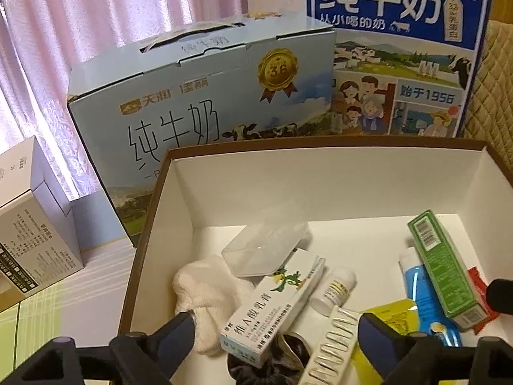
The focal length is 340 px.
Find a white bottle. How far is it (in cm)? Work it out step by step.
Position in the image: (337, 284)
Endpoints: (319, 282), (346, 298)
Span in the image = sqrt((346 - 319)**2 + (298 - 282)**2) = 31 px
True span ~ 3.1 cm
Distance = focal length * true span / span in the image = 340 * 3.1 / 31 = 34.0 cm
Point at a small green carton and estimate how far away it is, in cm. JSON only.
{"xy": [452, 282], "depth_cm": 27.0}
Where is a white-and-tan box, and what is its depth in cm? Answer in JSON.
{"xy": [0, 233], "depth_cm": 26.5}
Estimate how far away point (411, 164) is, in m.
0.336
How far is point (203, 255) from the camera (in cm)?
37.4
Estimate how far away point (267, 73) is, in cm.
31.1
